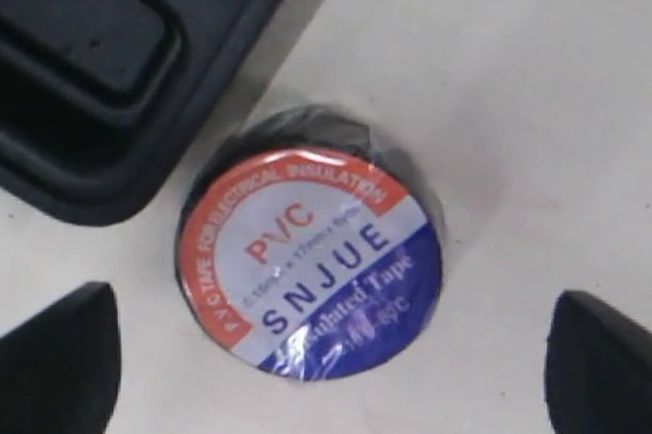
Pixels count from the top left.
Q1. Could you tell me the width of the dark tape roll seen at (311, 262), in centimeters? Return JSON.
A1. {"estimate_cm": 5.2}

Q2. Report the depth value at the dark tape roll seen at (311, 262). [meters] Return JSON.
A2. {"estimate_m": 0.135}

